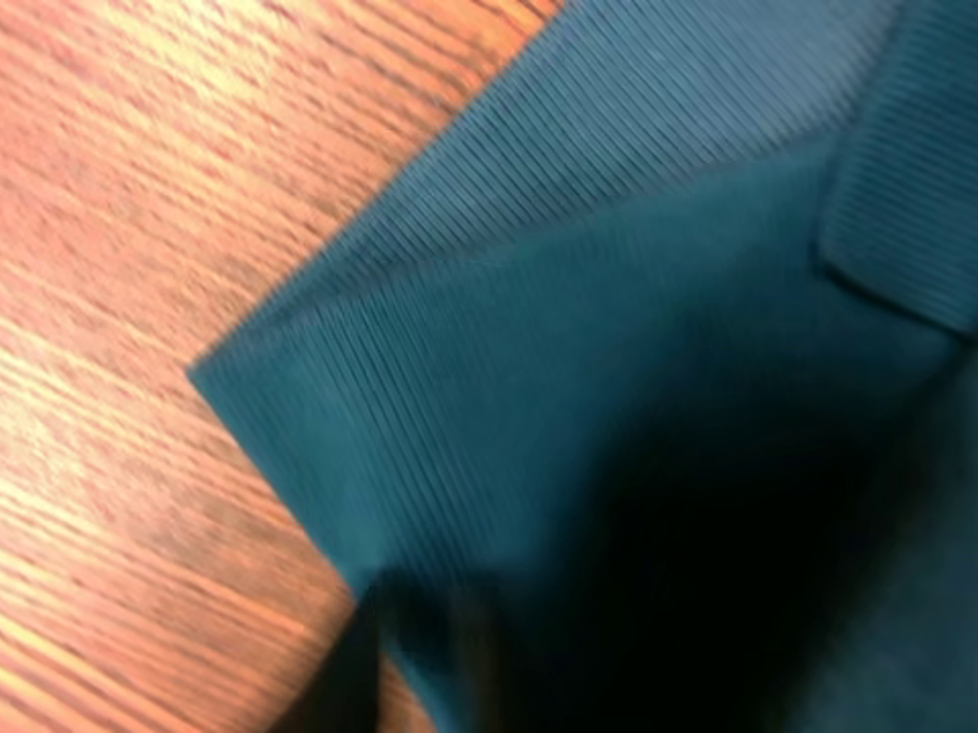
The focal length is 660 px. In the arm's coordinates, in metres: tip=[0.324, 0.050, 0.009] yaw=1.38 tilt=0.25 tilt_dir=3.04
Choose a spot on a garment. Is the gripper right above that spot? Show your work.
Garment: at (589, 389)
Where the gripper would land: (431, 559)
Offset right in the image ≈ 0.025 m
Offset up in the image ≈ 0.028 m
Image right, in the arm's axes = (cos(yaw), sin(yaw)) = (cos(1.38), sin(1.38)) = (0.190, 0.982)
Image up, in the arm's axes = (-sin(yaw), cos(yaw)) = (-0.982, 0.190)
Move = offset right · image right + offset up · image up = 0.025 · (0.190, 0.982) + 0.028 · (-0.982, 0.190) = (-0.023, 0.030) m
Target = tip + move = (0.324, 0.050) + (-0.023, 0.030) = (0.301, 0.080) m
Length of the move = √((-0.023)² + 0.030²) = 0.038 m
Lined up (within 0.02 m)? 0.038 ≥ 0.02, so no
